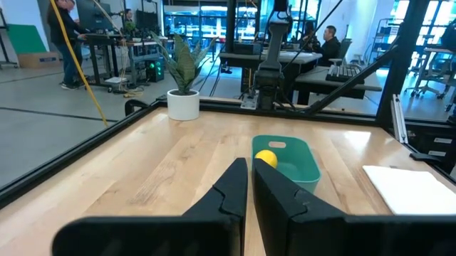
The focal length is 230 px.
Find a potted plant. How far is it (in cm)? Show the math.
Location: (184, 66)
Edges: (176, 120), (183, 40)
Apparent span = sqrt((183 - 176)^2 + (120 - 40)^2) = 80 px
Physical span ≈ 21.9 cm
Distance = focal length * physical span / apparent span = 230 * 21.9 / 80 = 63.0 cm
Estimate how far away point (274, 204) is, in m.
0.071
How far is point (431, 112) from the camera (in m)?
3.289
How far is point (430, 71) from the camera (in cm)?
383.0
